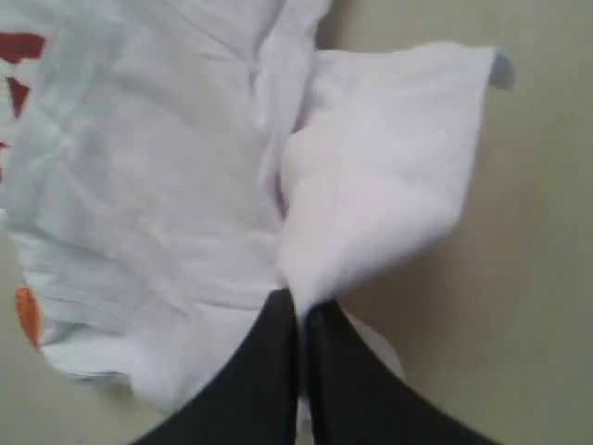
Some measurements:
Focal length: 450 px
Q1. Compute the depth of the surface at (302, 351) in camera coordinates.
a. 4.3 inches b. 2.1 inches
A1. a. 4.3 inches

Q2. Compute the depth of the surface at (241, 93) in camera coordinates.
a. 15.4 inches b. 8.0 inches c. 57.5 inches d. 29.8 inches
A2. b. 8.0 inches

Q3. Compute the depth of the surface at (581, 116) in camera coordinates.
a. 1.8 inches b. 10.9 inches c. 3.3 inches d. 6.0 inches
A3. d. 6.0 inches

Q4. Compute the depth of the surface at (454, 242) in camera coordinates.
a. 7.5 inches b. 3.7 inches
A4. a. 7.5 inches

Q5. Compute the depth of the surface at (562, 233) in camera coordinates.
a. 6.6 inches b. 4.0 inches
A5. a. 6.6 inches

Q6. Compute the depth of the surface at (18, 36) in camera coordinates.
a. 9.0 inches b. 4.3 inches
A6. a. 9.0 inches

